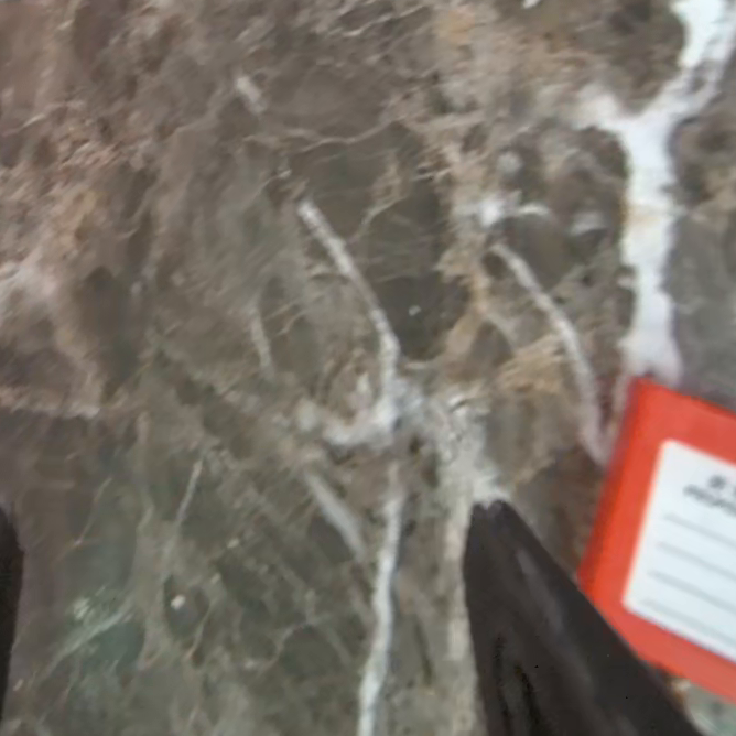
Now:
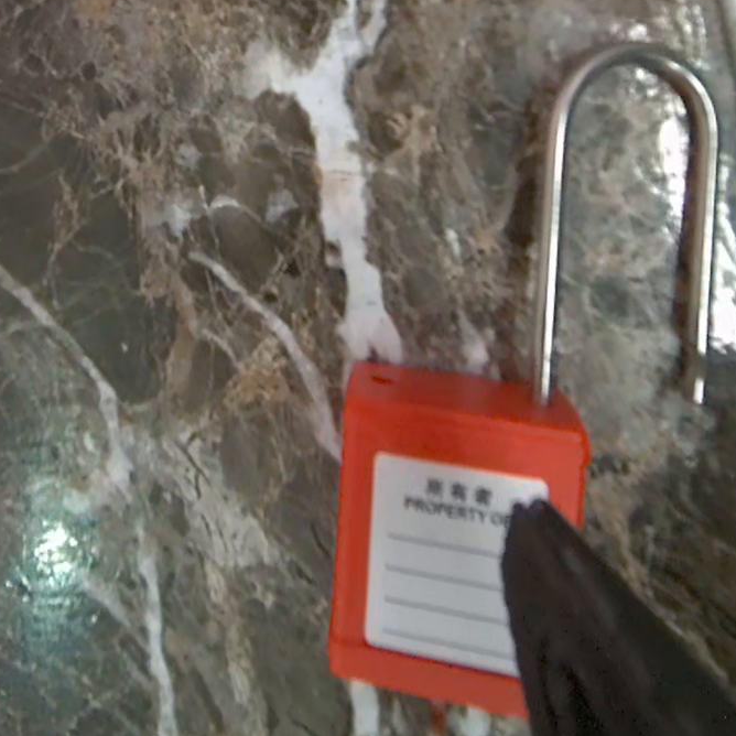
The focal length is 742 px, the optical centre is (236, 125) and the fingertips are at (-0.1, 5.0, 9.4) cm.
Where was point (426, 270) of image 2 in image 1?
[717, 310]
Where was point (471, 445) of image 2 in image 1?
out of view
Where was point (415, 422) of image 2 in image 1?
[710, 421]
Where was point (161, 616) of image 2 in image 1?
[394, 557]
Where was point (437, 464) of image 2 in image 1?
[726, 465]
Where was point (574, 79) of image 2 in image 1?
out of view
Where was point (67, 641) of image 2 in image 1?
[300, 555]
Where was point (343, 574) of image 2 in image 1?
[610, 544]
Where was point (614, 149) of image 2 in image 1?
out of view
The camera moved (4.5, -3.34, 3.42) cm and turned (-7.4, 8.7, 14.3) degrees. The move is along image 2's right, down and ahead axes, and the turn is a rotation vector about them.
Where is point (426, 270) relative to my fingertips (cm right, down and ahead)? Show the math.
Same point in image 1: (717, 310)
Lens distortion: small
Without the rotation = (717, 310) rotated by (7.4, -8.7, -14.3) degrees = (582, 102)
Disparity in y = 102 - 270 = -168 px
Pixels from centre = 102 - 125 = -23 px
Depth = (focal length × move down - pixels from centre × move ahead) / disparity = (742 × (-3.34) - (-23) × 3.42) / (-168) = (-2478.28 - (-78.66)) / (-168) = -2399.62 / (-168) = 14.3 cm
Right of the camera ≈ 3.7 cm
Down from the camera ≈ 2.6 cm
From the fingertips = (right, down, depth) - fingertips = (3.7, 2.6, 14.3) - (-0.1, 5.0, 9.4) = (3.8, -2.4, 4.9) cm
Between the fingers? no
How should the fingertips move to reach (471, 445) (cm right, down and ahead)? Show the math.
Same point in image 1: out of view, so can't triangulate
Estimated depth ≈ 12.0 cm
Right of the camera ≈ 3.8 cm
Down from the camera ≈ 4.9 cm
From the fingertips = (right, down, depth) - fingertips = (3.8, 4.9, 12.0) - (-0.1, 5.0, 9.4) = (3.9, -0.1, 2.6) cm
Between the fingers? no
